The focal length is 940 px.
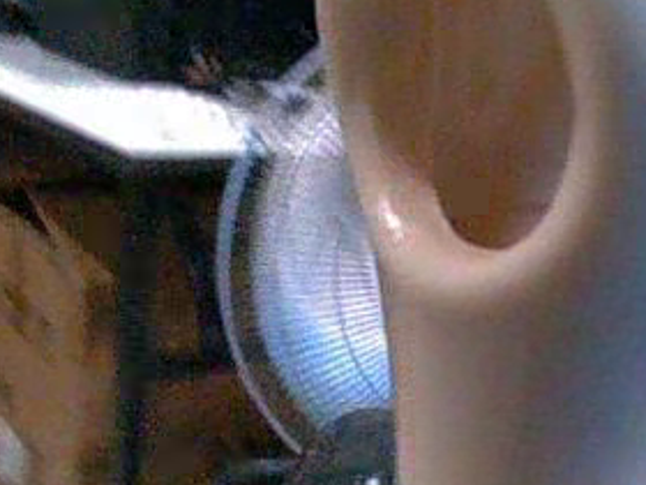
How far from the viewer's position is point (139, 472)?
865 millimetres

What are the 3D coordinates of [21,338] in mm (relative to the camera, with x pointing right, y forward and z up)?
(-329, 1067, -108)

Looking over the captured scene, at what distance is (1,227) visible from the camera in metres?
1.088

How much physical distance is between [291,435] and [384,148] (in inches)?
28.89

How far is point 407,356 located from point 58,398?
1.001 m

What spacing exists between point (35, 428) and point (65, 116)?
0.409 meters

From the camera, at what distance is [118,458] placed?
0.857 meters

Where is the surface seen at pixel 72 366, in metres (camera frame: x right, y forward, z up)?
(-0.250, 0.965, -0.125)

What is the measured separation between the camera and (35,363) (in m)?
1.043

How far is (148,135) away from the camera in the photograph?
795 mm

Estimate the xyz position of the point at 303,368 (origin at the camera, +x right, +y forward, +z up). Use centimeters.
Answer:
(-1.6, 76.0, -10.2)

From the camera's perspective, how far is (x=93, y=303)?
3.076ft

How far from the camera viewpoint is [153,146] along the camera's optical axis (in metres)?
0.755

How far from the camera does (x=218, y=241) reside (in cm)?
76.6

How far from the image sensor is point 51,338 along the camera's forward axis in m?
1.002

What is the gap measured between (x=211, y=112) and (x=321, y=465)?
0.848 m
